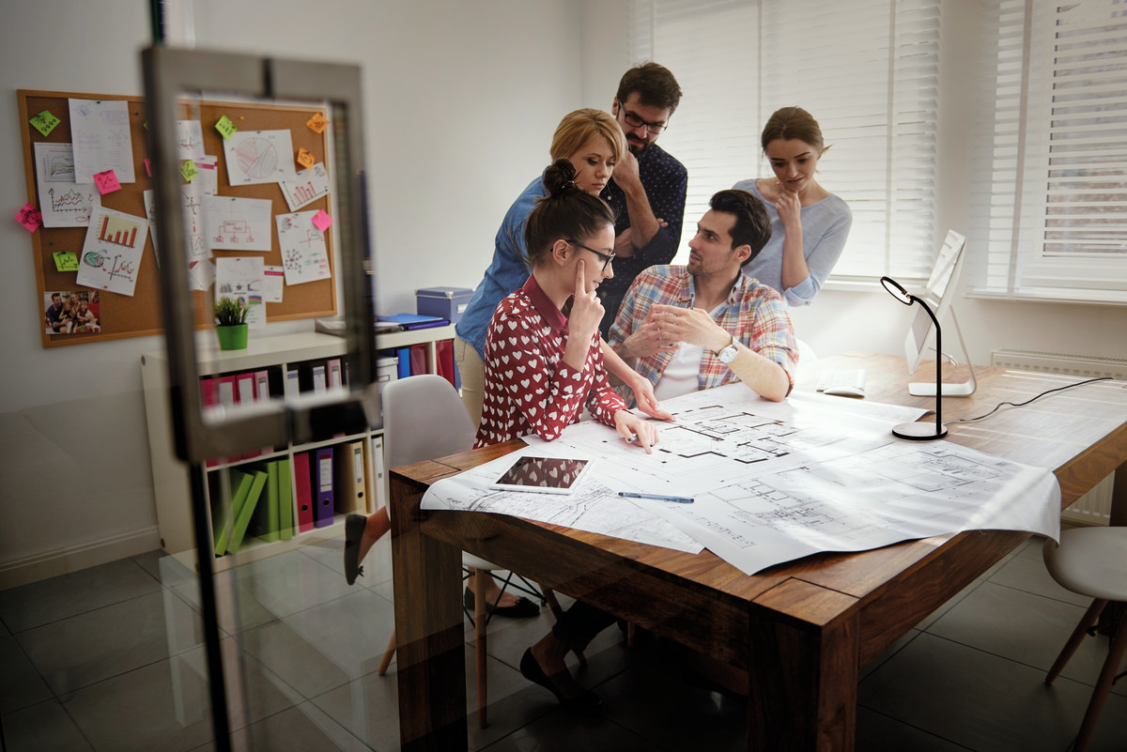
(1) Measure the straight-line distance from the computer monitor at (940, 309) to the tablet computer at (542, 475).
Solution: 1.19 m
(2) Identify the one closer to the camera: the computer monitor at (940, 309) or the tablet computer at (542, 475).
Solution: The tablet computer
